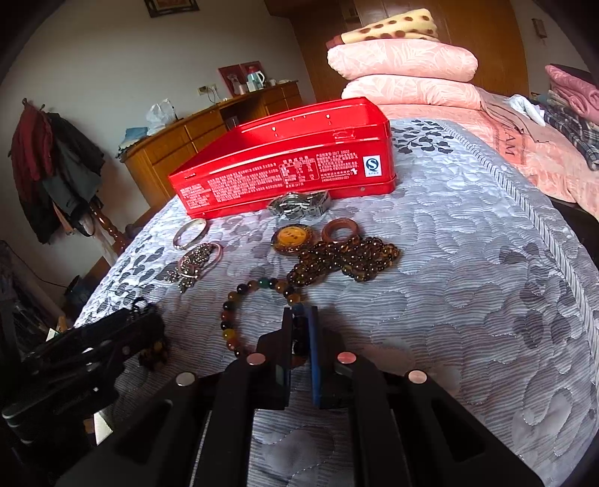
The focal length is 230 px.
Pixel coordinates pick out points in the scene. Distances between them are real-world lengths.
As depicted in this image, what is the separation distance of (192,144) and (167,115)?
0.344 meters

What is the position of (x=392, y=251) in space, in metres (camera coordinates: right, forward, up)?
(0.058, 0.135, 0.002)

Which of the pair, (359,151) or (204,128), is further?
(204,128)

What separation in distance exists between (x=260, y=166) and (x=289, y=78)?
149.71 inches

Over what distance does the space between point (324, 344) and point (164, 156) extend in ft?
5.624

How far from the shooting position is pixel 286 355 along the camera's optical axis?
0.079m

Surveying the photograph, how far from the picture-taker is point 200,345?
0.132 m

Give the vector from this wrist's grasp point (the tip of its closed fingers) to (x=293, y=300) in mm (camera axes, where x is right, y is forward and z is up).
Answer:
(-5, 7, 10)

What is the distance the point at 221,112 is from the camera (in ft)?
5.541

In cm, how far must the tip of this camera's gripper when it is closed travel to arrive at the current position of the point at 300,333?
2.4

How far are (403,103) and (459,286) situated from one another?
3.204 ft

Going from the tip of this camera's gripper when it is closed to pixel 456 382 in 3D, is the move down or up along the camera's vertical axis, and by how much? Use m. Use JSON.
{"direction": "down", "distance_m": 0.021}

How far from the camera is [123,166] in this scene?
1379mm

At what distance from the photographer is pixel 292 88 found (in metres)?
2.315

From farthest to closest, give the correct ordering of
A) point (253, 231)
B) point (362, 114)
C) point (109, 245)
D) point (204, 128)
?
point (204, 128)
point (109, 245)
point (362, 114)
point (253, 231)

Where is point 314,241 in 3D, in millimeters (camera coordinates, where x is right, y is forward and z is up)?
(12, 180, 11)

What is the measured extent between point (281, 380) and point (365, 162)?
0.179 m

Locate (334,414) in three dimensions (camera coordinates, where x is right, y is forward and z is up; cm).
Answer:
(1.6, 8.3, -7.0)

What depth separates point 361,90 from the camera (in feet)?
2.564

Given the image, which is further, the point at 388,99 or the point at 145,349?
the point at 388,99

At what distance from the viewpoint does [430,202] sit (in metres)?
0.172

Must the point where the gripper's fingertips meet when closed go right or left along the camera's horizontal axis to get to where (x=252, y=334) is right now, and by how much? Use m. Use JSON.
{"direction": "left", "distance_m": 0.029}

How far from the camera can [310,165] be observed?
19.4cm

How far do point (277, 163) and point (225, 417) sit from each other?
19.7 cm

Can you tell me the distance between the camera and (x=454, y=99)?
60.5 centimetres

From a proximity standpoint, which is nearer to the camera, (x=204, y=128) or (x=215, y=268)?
(x=215, y=268)

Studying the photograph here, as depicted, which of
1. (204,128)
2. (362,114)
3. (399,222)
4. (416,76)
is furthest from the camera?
(204,128)
